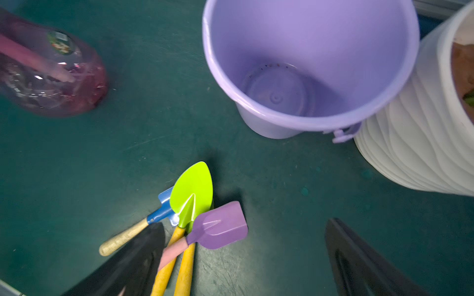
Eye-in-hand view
### Say the depth of the small green sticker at 60,42. [millimeters] No need to be exact. Digits only.
252

### Check whether the spray bottle at 51,76 sits less than 190 mm away from the jaw tips. True or false?
false

### Which way and how far, horizontally and vertically, to line the fingers up with the small green sticker at 60,42, in millimeters? No need to be exact.
276 left; 99 up

